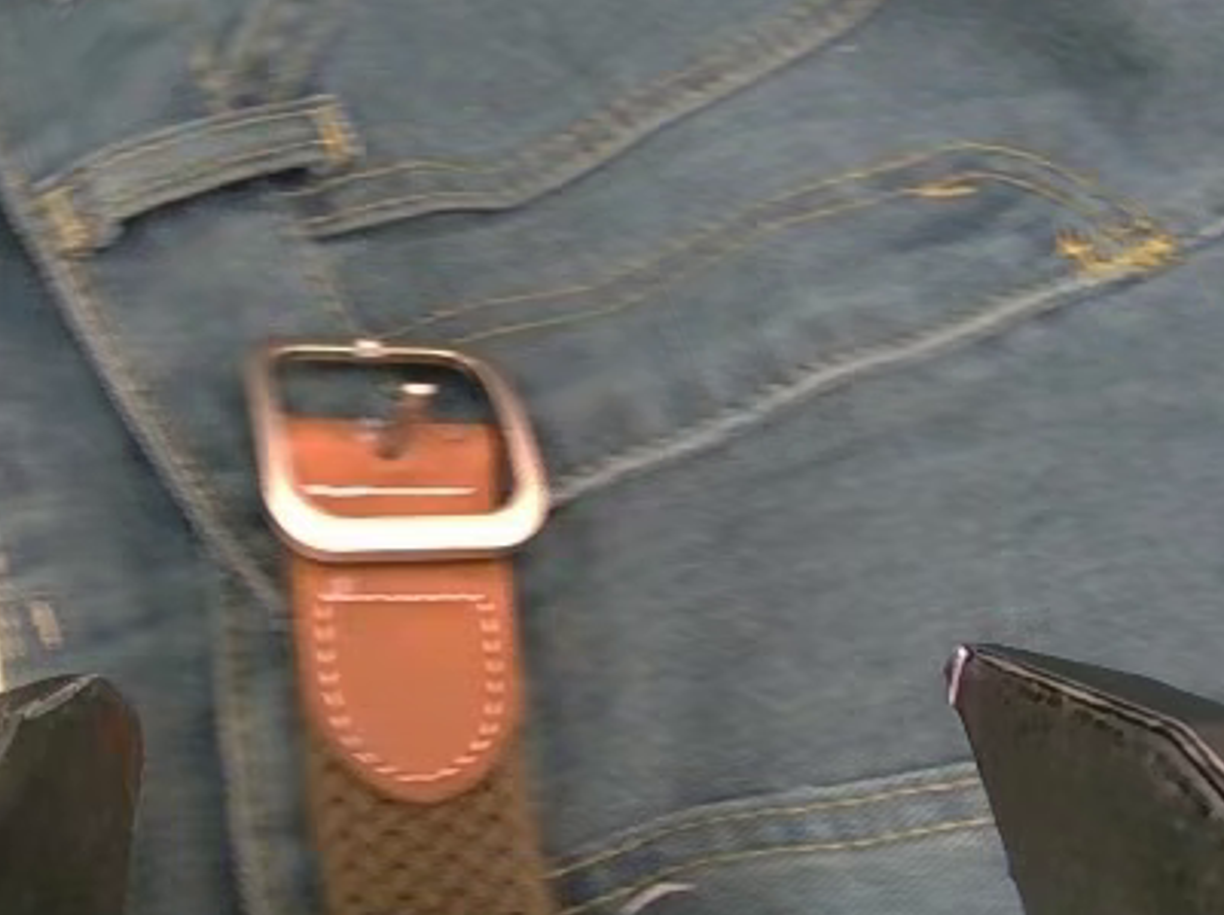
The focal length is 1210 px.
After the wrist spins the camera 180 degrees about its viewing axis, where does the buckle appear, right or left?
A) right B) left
A
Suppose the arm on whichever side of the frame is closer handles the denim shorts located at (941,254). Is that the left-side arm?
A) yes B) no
B
